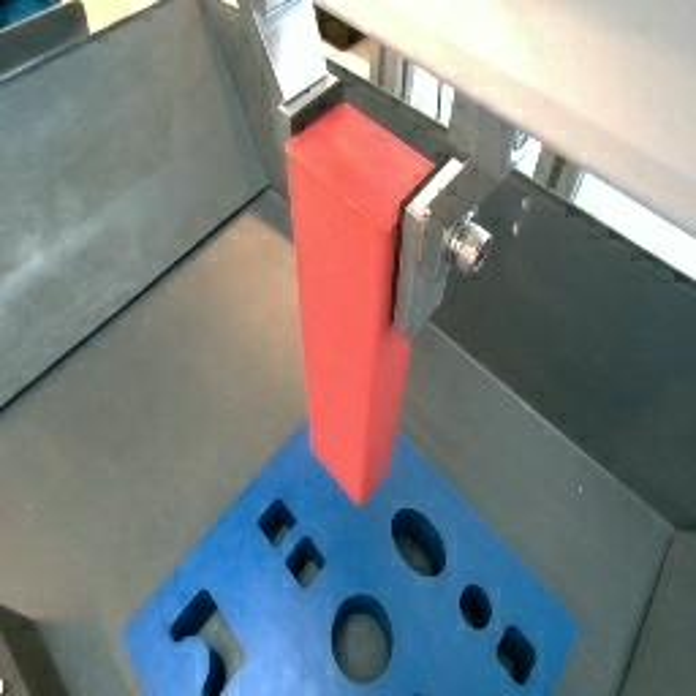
From this vantage point, how far off is the point at (256, 273)? Give it in m. Number only. 0.525
distance from camera to the point at (118, 591)? Give it in m. Number only. 0.357
Could you estimate how far the point at (286, 569) is from the camera? Give it in m. Number only. 0.317
For the point at (93, 36) and the point at (256, 672), which is farther from the camera? point at (93, 36)
depth of the point at (28, 520)
Give it in m. Number only. 0.386
Checking: how far is the point at (545, 379) from my camera right now? Give it in m. Number only. 0.408
Between the point at (256, 672) and the point at (286, 569), what's the distance? Give it in m. Number only. 0.054
